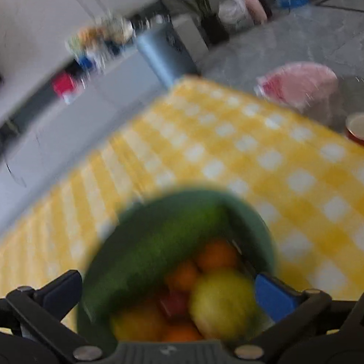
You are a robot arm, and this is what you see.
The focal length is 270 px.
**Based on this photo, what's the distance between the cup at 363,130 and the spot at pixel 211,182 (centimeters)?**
About 35.8 cm.

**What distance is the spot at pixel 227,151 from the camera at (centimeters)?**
About 38.0 cm.

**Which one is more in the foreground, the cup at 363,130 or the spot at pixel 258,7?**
The cup at 363,130.

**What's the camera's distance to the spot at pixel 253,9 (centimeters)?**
About 171.4 cm.

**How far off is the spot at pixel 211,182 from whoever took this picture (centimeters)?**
About 35.6 cm.

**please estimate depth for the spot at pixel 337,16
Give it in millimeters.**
About 1436 mm.

